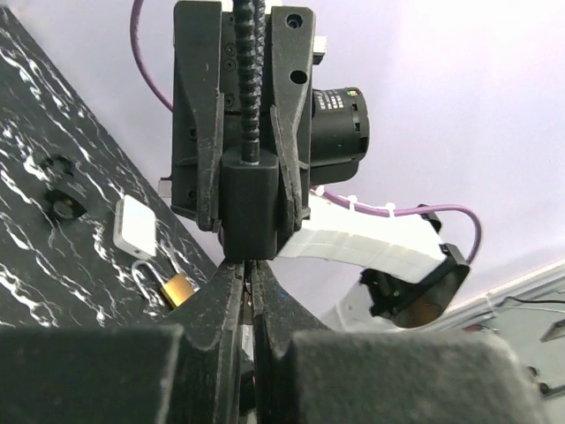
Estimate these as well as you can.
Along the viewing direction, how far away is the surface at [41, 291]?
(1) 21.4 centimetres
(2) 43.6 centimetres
(2) 43.6 centimetres
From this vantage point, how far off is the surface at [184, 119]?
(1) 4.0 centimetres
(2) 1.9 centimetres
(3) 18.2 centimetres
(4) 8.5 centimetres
(3) 18.2 centimetres
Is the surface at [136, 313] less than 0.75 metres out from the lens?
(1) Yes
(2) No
(1) Yes
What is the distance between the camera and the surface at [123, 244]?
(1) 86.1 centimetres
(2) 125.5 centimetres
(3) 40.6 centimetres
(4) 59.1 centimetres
(4) 59.1 centimetres
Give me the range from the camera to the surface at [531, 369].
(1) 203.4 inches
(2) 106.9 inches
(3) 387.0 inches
(2) 106.9 inches
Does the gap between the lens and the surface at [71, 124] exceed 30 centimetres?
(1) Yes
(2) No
(1) Yes
